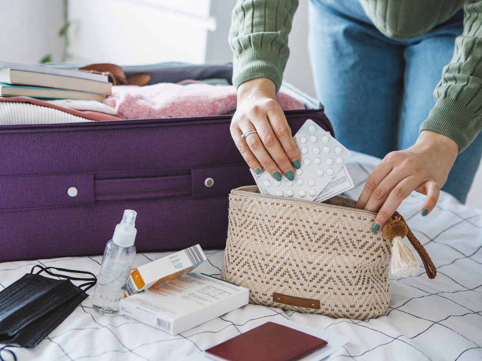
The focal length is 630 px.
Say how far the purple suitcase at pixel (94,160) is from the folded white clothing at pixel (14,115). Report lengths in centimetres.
13.4 cm
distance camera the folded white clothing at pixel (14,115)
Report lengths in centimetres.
91.7 cm
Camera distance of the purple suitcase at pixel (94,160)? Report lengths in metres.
0.913 m
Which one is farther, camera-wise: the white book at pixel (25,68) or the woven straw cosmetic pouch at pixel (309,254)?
the white book
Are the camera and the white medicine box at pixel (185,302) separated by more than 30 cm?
yes
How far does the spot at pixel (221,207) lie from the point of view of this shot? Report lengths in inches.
38.5 in
